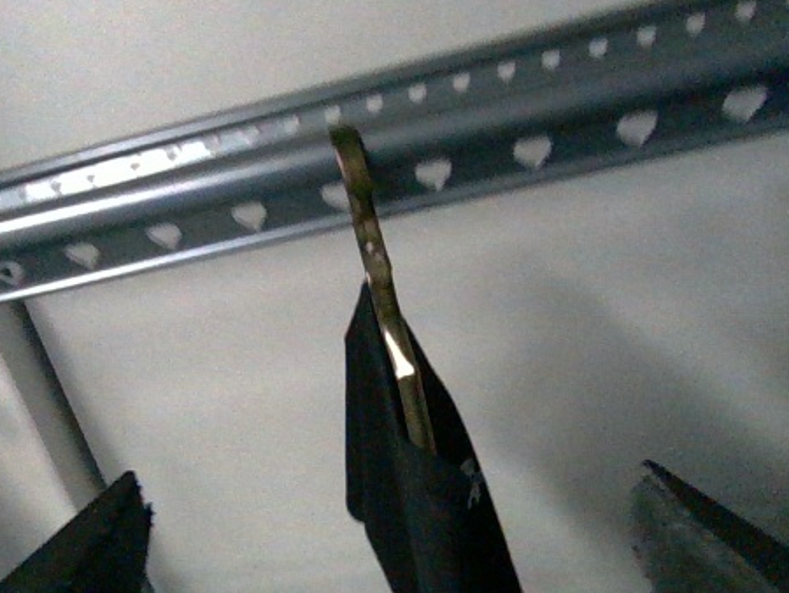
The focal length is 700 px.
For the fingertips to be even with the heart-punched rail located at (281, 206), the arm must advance 10.5 inches.
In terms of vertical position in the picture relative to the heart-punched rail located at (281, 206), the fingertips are further down.
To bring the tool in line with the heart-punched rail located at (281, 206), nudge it left.
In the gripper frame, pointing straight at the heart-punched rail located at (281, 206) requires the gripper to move down.
